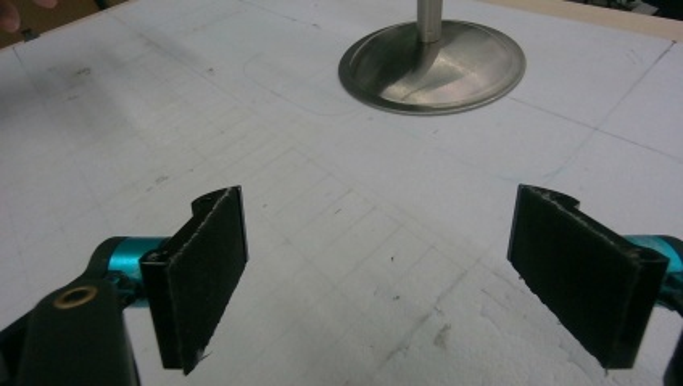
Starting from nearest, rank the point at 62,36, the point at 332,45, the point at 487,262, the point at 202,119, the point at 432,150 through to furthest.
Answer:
the point at 487,262 → the point at 432,150 → the point at 202,119 → the point at 332,45 → the point at 62,36

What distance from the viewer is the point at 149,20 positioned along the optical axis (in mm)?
452

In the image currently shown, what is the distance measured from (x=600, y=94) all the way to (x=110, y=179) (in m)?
0.337

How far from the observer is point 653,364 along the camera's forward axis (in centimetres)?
12.6

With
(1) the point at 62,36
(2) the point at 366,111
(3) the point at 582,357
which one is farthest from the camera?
(1) the point at 62,36

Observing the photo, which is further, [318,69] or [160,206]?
[318,69]

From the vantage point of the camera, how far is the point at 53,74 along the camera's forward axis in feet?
1.243

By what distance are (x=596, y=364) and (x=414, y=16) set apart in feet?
1.067

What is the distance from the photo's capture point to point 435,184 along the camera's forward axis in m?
0.198

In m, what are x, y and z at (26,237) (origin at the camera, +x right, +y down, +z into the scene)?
(-0.196, 0.028, 0.216)

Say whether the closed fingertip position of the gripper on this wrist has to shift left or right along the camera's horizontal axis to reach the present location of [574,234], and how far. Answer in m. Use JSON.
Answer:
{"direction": "right", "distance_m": 0.043}

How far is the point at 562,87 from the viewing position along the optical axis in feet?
0.785

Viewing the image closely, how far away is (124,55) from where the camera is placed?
1.262 feet

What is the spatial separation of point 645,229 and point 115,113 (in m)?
0.378

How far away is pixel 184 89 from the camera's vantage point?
315 mm

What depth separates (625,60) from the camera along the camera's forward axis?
0.249 m

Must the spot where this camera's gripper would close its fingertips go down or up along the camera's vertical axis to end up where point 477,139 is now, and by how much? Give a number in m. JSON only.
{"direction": "up", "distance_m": 0.040}

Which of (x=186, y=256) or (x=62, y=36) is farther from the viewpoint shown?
(x=62, y=36)

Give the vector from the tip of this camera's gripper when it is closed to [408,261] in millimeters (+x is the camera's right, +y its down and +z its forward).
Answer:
(23, 26, 55)

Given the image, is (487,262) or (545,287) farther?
(487,262)

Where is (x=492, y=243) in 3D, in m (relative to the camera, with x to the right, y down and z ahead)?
(0.073, 0.025, 0.168)

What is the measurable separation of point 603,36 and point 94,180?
0.399m

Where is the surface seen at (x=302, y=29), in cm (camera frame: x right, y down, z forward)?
(-4.1, -17.0, 36.4)

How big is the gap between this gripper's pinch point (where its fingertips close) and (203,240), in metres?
0.053

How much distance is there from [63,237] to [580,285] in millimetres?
260

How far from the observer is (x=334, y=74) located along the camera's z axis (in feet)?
0.966

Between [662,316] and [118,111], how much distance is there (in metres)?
0.381
